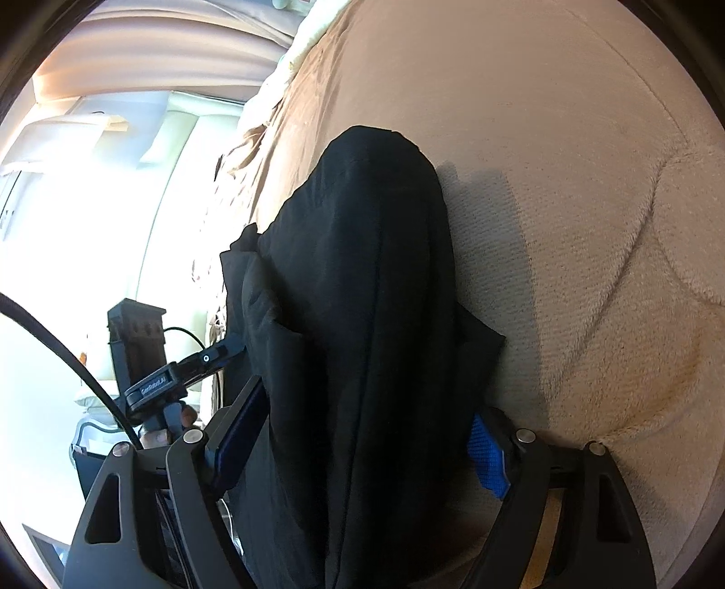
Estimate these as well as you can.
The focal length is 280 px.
What is the depth value of the point at (461, 114)? Roughly is fine. Say it as you would aloud.
=> one hundred thirteen millimetres
Please estimate how far the point at (401, 272) lies from the point at (456, 179). Roughly is fine. Say it as you would aloud.
=> sixty-six millimetres
Identify the one closer to the camera: the point at (382, 398) or the point at (456, 179).
=> the point at (382, 398)
